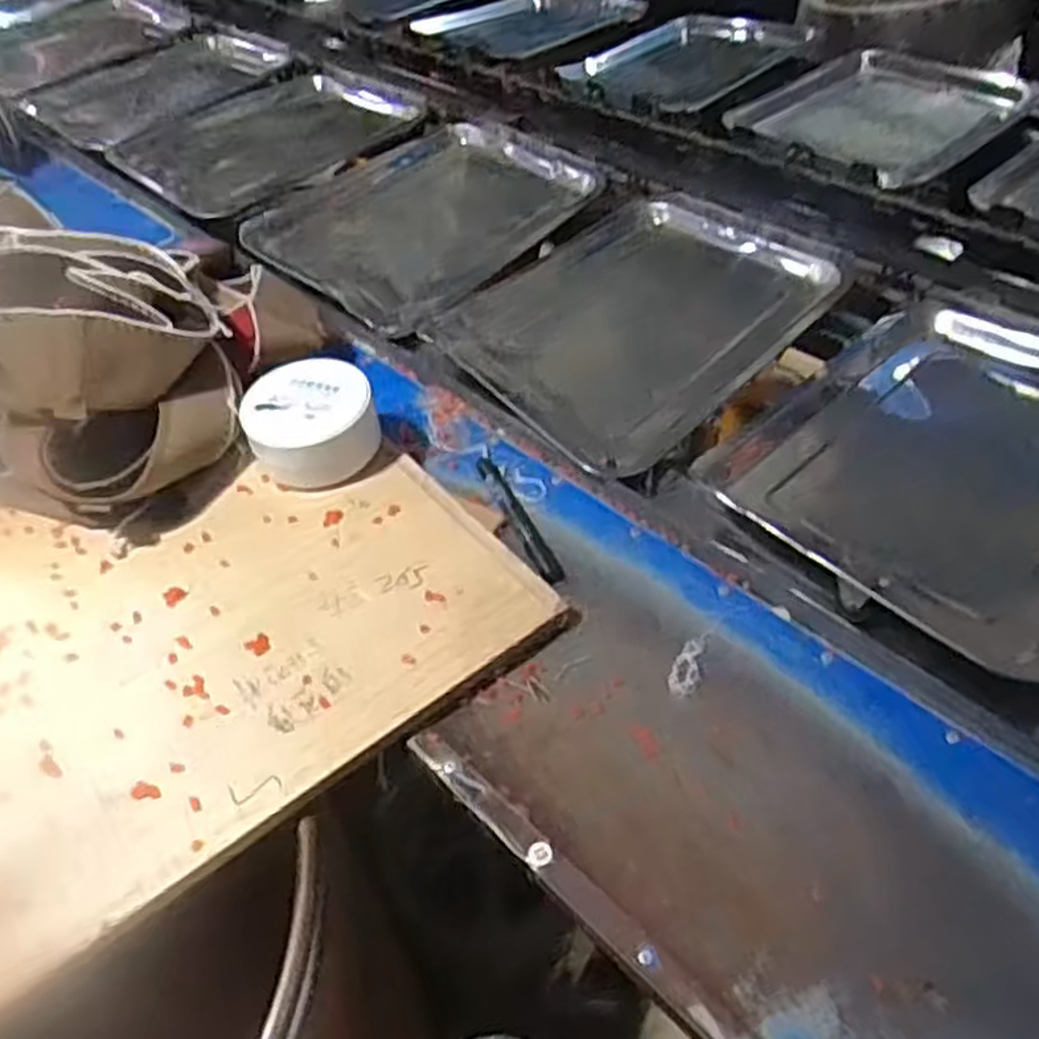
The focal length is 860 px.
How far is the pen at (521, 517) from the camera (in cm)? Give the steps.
Edge pixels: (482, 455), (557, 584)
Real size across the view ≈ 11.9 cm
Size in pixels = √((557 - 482)² + (584 - 455)²) = 149 px
Distance = focal length × real size / size in pixels = 860 × 11.9 / 149 = 68.7 cm
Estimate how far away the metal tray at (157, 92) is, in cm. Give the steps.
Edge pixels: (50, 130), (276, 47)
Real size across the view ≈ 37.7 cm
Size in pixels = √((276 - 50)² + (130 - 47)²) = 241 px
Distance = focal length × real size / size in pixels = 860 × 37.7 / 241 = 134.5 cm
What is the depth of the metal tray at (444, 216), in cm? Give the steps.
Edge pixels: (241, 244), (603, 176)
Real size across the view ≈ 42.7 cm
Size in pixels = √((603 - 241)² + (244 - 176)²) = 368 px
Distance = focal length × real size / size in pixels = 860 × 42.7 / 368 = 99.8 cm
